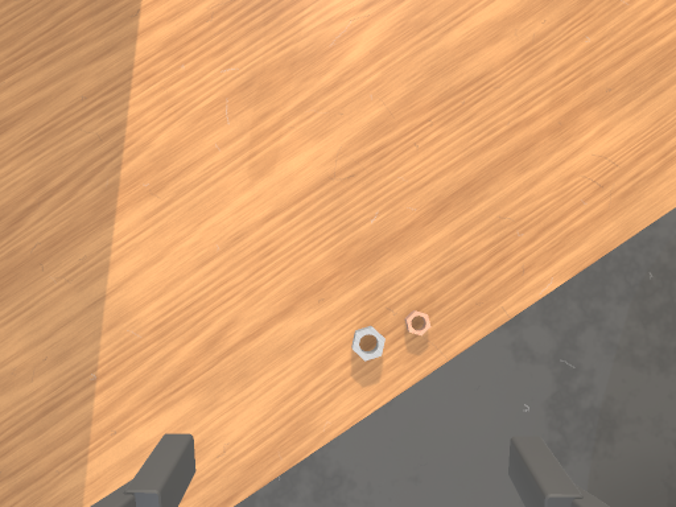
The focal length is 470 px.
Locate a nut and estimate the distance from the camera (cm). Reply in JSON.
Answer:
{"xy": [375, 350], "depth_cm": 20.3}

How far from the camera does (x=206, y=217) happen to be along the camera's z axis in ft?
0.685

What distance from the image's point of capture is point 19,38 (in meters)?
0.210

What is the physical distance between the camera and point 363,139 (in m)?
0.213

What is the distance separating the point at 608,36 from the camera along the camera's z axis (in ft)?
0.721

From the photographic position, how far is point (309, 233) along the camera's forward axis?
0.210m

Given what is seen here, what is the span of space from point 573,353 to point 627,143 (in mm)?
100

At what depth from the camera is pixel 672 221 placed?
0.709ft

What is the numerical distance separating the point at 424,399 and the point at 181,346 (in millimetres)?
109

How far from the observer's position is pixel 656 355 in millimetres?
213

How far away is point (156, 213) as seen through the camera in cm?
20.8

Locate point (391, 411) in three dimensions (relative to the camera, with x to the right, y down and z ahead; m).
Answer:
(0.023, 0.069, 0.207)

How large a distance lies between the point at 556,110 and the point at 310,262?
0.133 metres

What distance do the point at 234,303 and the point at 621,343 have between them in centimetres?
17.4

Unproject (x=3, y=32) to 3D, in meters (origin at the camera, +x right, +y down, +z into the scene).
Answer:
(-0.149, -0.098, 0.210)
